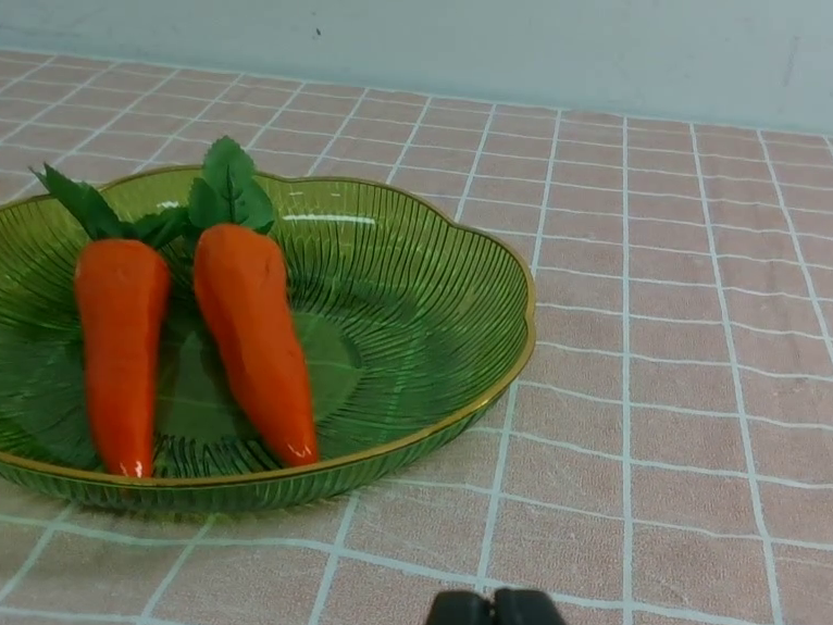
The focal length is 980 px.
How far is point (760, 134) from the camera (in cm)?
69.5
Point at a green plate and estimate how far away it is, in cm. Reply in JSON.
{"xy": [417, 283], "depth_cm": 46.0}
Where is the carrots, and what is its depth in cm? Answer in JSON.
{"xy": [255, 330], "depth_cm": 38.9}
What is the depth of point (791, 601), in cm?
32.9
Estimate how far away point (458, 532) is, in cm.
34.5
